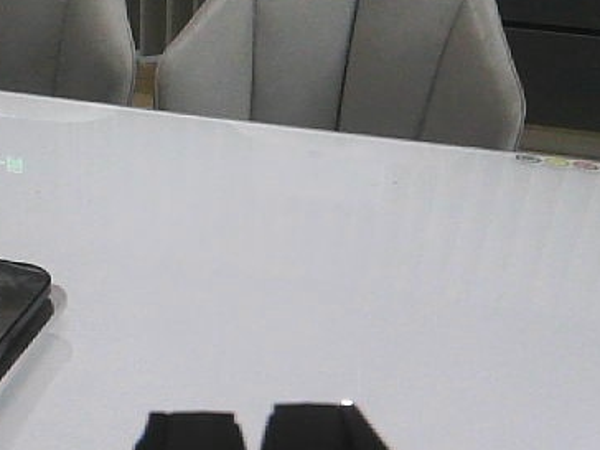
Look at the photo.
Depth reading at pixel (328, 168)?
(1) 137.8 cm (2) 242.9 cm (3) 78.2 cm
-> 3
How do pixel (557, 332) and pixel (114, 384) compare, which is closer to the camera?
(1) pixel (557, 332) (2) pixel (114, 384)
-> 2
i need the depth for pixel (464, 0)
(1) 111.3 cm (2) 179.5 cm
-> 1
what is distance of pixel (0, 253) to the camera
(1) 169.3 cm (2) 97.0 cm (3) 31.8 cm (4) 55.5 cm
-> 4
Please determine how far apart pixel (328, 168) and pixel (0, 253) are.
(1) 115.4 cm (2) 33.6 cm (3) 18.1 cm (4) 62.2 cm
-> 2
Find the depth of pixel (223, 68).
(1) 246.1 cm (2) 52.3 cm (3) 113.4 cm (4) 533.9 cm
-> 3
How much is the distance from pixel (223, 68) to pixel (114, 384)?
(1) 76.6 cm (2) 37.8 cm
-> 1
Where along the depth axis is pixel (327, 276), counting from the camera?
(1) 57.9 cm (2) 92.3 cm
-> 1
